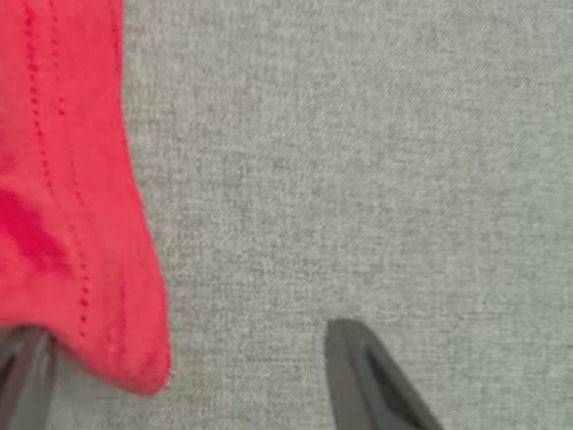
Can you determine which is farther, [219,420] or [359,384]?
[219,420]

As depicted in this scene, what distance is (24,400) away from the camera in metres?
0.085

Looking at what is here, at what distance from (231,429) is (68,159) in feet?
0.203

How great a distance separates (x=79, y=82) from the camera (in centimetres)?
13.1

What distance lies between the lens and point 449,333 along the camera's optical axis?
160 mm

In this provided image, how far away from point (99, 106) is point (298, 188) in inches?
1.83

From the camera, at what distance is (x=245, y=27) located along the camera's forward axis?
158 mm

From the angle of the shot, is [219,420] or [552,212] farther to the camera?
[552,212]

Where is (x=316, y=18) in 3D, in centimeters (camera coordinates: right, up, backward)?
(0.6, 4.5, -16.7)

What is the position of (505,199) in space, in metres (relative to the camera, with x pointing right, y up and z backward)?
(0.051, 0.003, -0.175)

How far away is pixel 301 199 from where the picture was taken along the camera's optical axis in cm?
15.3

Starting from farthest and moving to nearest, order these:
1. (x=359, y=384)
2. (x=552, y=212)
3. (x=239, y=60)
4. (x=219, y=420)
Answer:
(x=552, y=212) > (x=239, y=60) > (x=219, y=420) > (x=359, y=384)

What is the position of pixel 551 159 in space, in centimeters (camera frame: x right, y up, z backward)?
(6.3, 1.3, -18.4)

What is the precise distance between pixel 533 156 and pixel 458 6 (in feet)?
0.136

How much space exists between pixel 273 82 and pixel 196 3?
0.95 inches

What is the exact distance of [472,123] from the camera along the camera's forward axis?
0.581 ft

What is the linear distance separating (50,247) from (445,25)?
0.115 m

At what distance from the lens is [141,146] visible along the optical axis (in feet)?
0.461

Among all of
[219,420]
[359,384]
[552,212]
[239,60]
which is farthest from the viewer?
[552,212]

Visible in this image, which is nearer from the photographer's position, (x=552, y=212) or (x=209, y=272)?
(x=209, y=272)

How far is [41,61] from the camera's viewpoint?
0.128m

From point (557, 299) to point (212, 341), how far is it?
0.279ft

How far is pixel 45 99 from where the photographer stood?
0.415 feet
